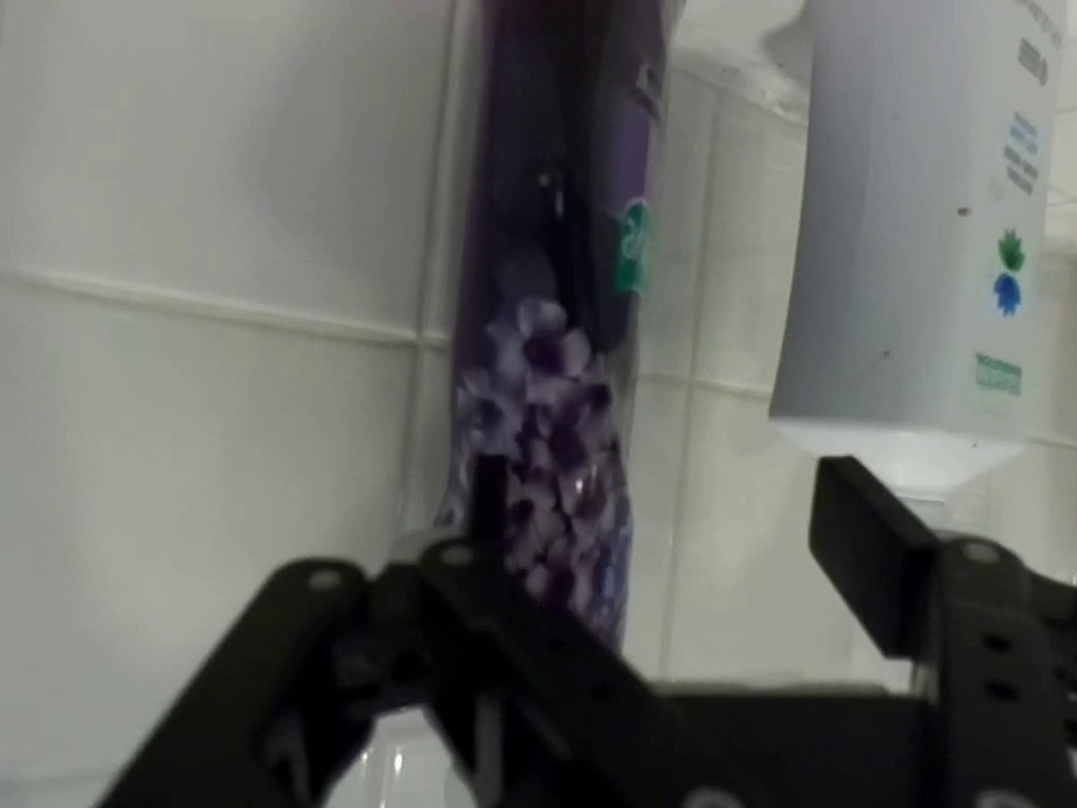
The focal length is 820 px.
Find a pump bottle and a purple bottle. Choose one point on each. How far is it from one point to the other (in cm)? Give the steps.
Pump bottle: at (917, 225), depth ≈ 20.1 cm
Purple bottle: at (552, 382), depth ≈ 17.5 cm
Gap across the image ≈ 9.8 cm
Depth gap = 20.1 − 17.5 = 2.6 cm
Straight-line distance = √(gap across the image² + depth gap²) = √(9.8² + 2.6²) = 10.1 cm
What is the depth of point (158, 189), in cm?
19.5
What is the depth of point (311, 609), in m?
0.107
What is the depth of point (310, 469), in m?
0.220
